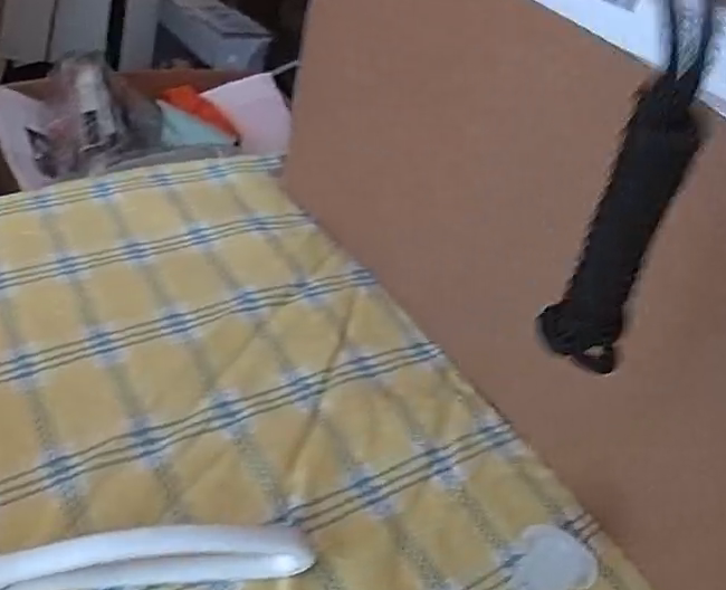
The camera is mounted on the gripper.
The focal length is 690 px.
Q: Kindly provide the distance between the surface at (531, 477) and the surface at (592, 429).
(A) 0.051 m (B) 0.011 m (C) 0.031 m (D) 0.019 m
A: (C) 0.031 m
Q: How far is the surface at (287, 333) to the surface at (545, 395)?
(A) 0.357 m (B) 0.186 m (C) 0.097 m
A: (C) 0.097 m
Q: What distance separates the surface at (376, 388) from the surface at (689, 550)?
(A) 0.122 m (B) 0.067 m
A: (A) 0.122 m
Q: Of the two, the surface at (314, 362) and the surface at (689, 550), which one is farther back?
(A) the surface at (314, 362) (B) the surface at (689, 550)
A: (A) the surface at (314, 362)
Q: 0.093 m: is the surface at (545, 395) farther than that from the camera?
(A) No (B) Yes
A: (B) Yes
